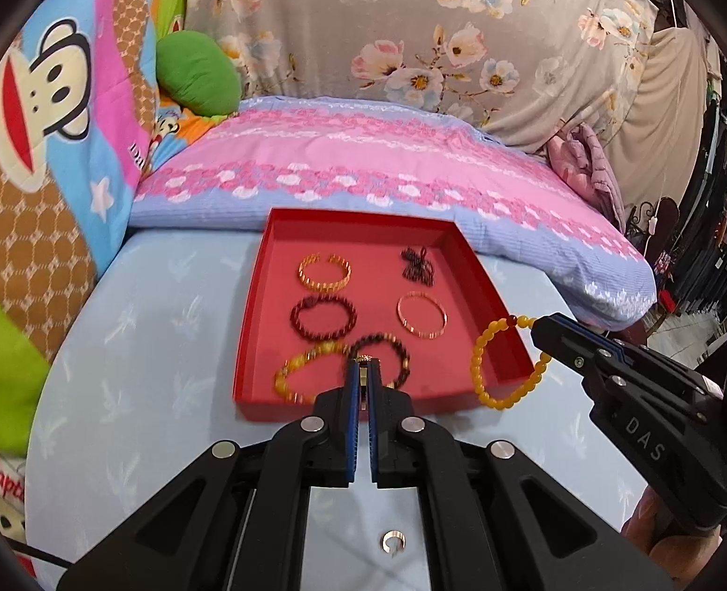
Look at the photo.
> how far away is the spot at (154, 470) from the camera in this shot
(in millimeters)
Around 150 mm.
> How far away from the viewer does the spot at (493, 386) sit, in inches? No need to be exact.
Around 8 in.
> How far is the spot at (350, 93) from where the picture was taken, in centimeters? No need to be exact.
Around 89 cm.
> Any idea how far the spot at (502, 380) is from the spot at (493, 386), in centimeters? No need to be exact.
Around 7 cm.
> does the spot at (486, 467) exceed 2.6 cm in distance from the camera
Yep.
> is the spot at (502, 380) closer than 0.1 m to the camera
Nope.
